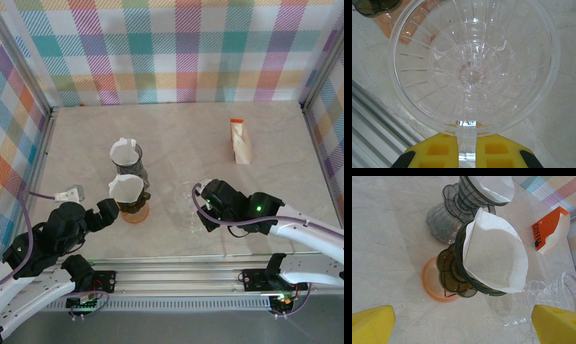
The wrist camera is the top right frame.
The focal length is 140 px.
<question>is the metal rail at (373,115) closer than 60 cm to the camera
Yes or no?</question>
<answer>Yes</answer>
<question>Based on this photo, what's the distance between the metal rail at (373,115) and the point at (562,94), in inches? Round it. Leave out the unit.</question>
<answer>14</answer>
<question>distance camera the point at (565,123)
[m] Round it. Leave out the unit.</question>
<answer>0.23</answer>
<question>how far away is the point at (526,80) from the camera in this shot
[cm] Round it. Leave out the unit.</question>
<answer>11</answer>
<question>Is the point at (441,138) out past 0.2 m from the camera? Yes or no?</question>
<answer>No</answer>
